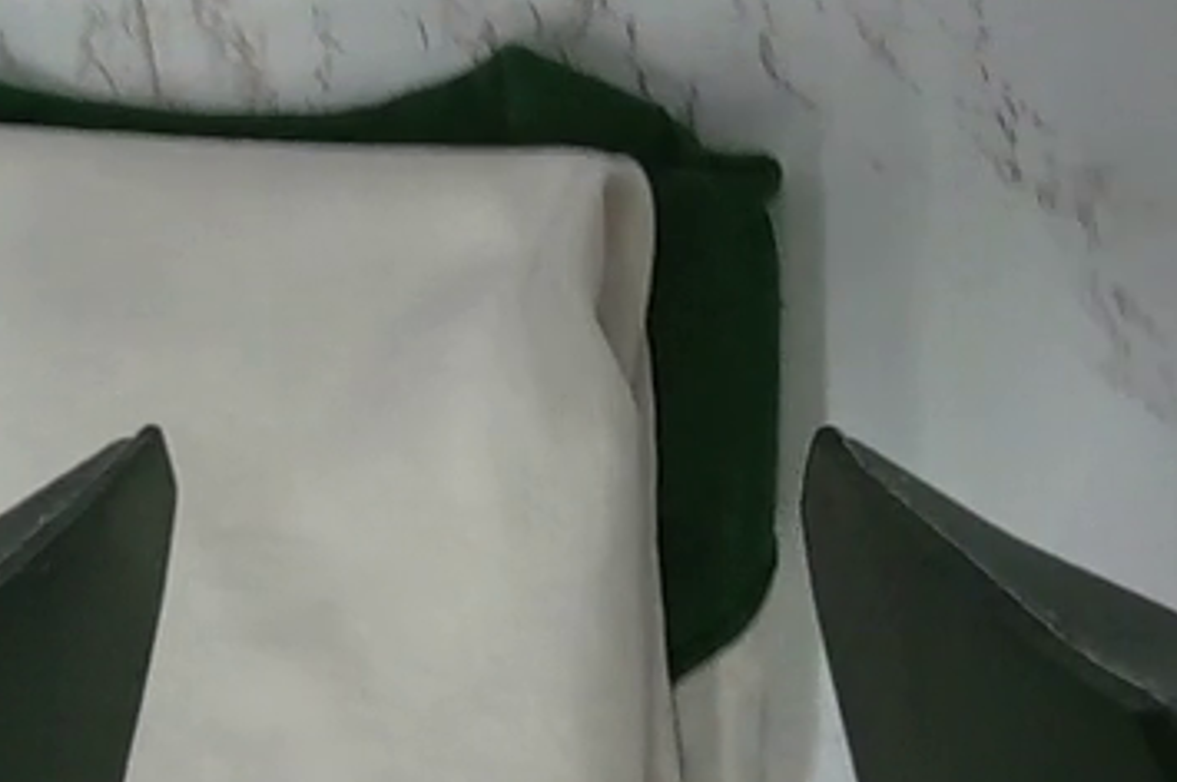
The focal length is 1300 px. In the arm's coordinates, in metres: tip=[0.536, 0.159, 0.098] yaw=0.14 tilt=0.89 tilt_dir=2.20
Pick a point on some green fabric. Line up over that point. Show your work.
Green fabric: at (717, 256)
Spot straight below the gripper: (671, 391)
Offset right in the picture ≈ 0.005 m
Offset up in the picture ≈ 0.021 m
Picture right, in the arm's axes = (cos(yaw), sin(yaw)) = (cos(0.14), sin(0.14)) = (0.990, 0.140)
Picture up, in the arm's axes = (-sin(yaw), cos(yaw)) = (-0.140, 0.990)
Move = offset right · picture right + offset up · picture up = 0.005 · (0.990, 0.140) + 0.021 · (-0.140, 0.990) = (0.002, 0.021) m
Goal = tip + move = (0.536, 0.159) + (0.002, 0.021) = (0.538, 0.180) m
Length of the move = √(0.002² + 0.021²) = 0.021 m
Lined up to begin with (within 0.02 m)? 0.021 ≥ 0.02, so no
